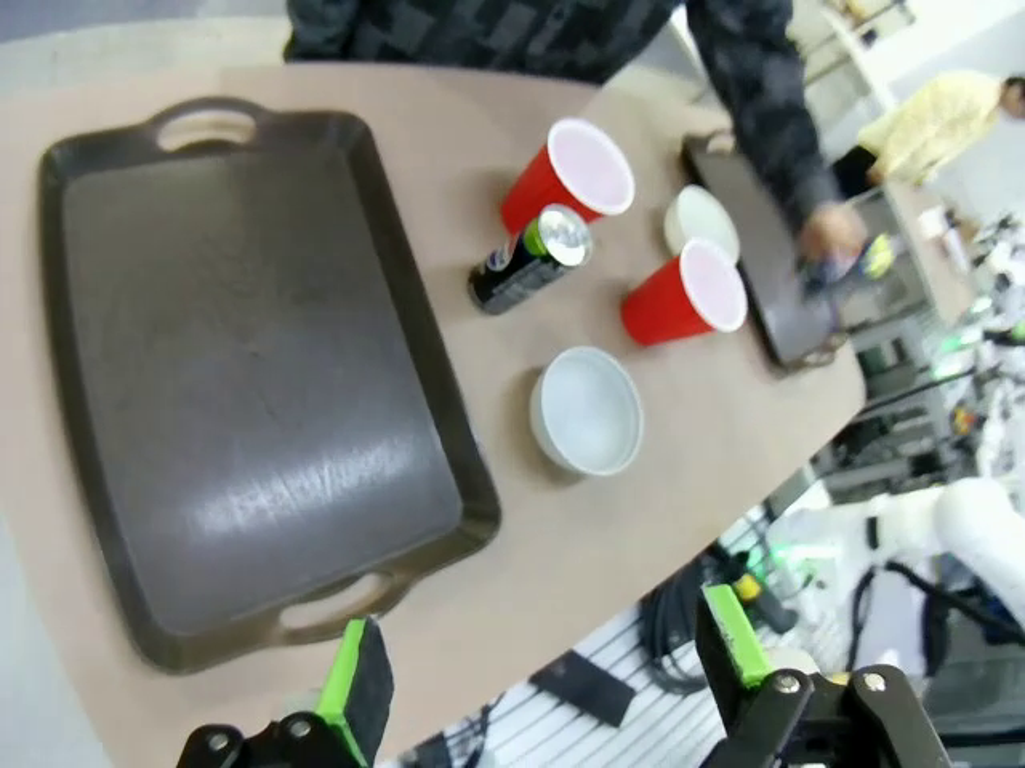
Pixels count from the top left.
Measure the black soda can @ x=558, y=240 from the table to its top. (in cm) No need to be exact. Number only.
11
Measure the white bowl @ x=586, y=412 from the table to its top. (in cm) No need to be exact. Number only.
4
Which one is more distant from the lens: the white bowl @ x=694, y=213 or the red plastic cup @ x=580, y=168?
white bowl
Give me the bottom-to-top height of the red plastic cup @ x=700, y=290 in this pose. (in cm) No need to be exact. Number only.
11
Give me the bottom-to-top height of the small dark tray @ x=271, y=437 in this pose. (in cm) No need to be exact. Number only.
2
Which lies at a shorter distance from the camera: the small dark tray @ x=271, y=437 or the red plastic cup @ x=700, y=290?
small dark tray
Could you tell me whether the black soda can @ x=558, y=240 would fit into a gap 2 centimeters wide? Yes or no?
no
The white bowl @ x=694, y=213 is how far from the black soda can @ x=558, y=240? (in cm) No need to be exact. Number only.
33
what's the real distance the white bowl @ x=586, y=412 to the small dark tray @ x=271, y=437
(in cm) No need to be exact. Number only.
27
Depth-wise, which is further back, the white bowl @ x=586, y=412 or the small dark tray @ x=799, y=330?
small dark tray
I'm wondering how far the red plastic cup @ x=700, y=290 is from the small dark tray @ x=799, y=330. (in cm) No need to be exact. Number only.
42
